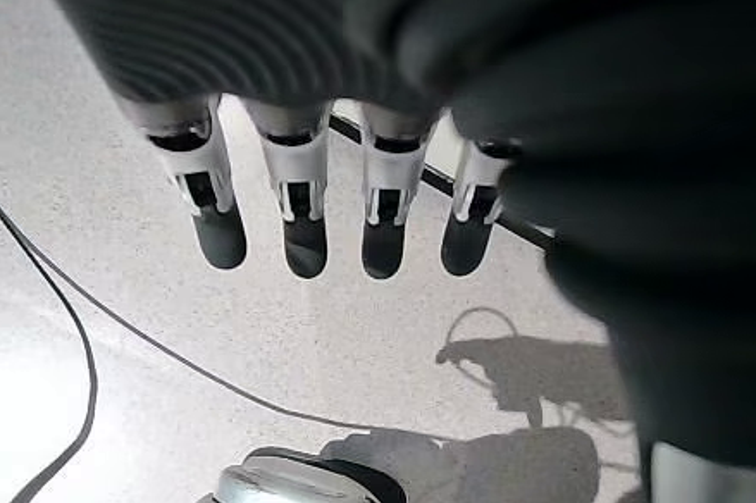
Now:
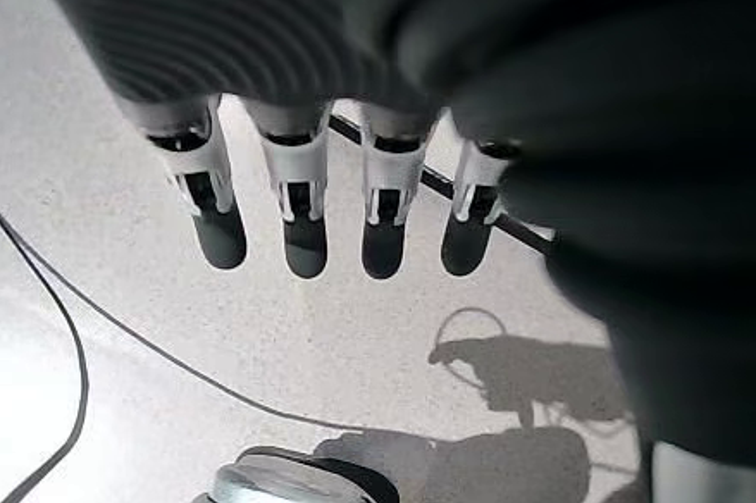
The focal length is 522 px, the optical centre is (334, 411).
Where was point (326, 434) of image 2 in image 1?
[332, 435]
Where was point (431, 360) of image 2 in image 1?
[438, 361]
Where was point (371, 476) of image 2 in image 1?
[376, 477]
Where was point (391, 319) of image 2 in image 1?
[397, 319]
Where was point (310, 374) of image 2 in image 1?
[316, 375]
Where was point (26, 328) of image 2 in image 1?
[35, 331]
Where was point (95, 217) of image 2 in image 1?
[102, 222]
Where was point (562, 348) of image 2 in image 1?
[571, 348]
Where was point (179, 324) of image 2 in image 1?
[186, 326]
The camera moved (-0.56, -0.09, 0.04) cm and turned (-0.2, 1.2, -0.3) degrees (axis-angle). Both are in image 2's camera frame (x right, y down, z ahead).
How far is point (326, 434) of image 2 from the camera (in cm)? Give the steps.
Match in image 1: (332, 435)
Lens distortion: small
Without the rotation = (332, 435) rotated by (0.2, -1.2, 0.3) degrees = (321, 433)
Parallax in x = 321 - 326 = -5 px, too small to triangulate
Estimated depth ~ 60.2 cm
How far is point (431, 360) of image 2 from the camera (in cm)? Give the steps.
Match in image 1: (438, 361)
Lens distortion: small
Without the rotation = (438, 361) rotated by (0.2, -1.2, 0.3) degrees = (427, 360)
Parallax in x = 427 - 431 = -4 px, too small to triangulate
Estimated depth ~ 64.6 cm
